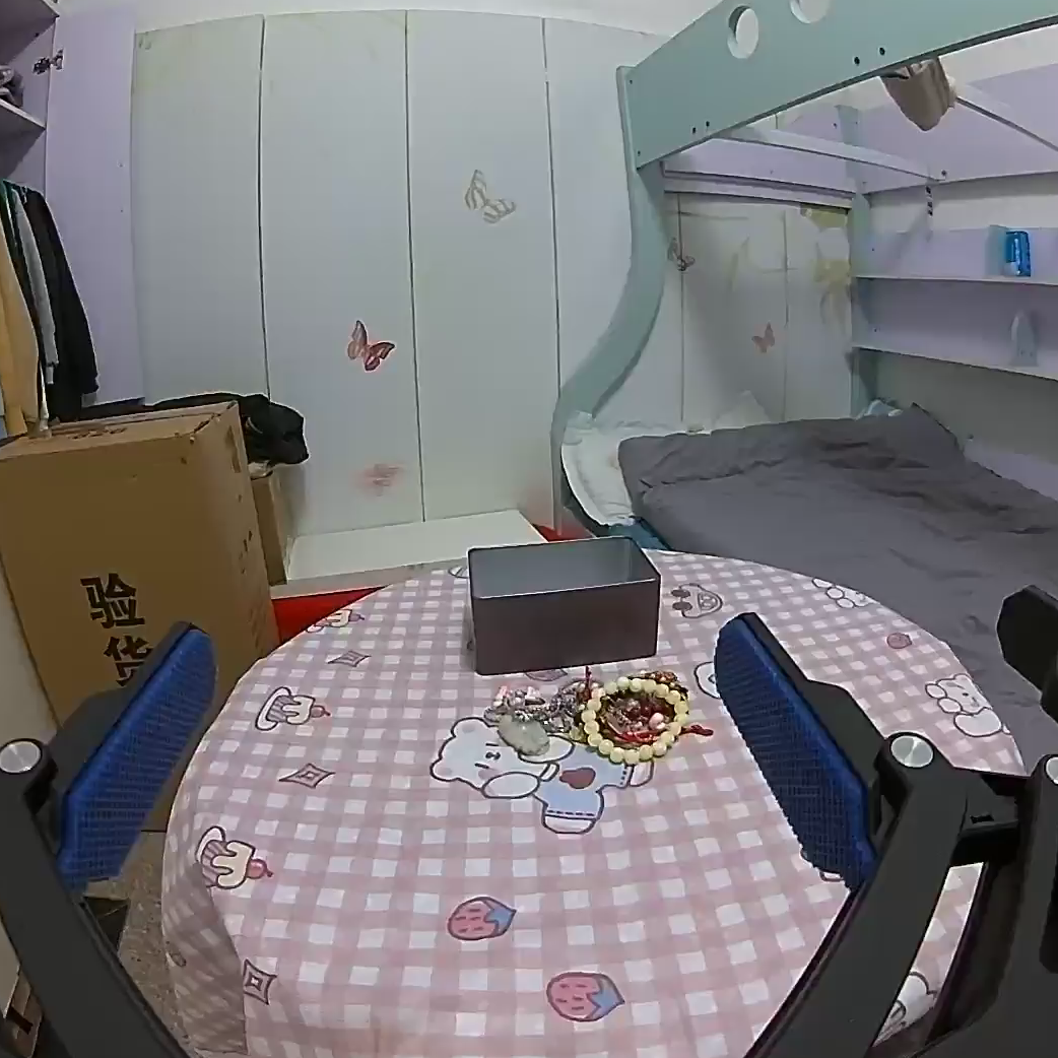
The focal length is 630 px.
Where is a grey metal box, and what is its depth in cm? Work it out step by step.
Location: (561, 605)
Opposite edges: (465, 613), (660, 597)
Span in pixels = sqrt((660 - 465)**2 + (613 - 597)**2) = 196 px
True span ~ 14.5 cm
Depth = focal length * true span / span in pixels = 630 * 14.5 / 196 = 46.6 cm
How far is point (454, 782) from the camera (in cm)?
33.6
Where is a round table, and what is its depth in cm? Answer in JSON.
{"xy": [565, 918], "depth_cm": 22.9}
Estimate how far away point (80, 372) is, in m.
1.297
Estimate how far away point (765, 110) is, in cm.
99.4
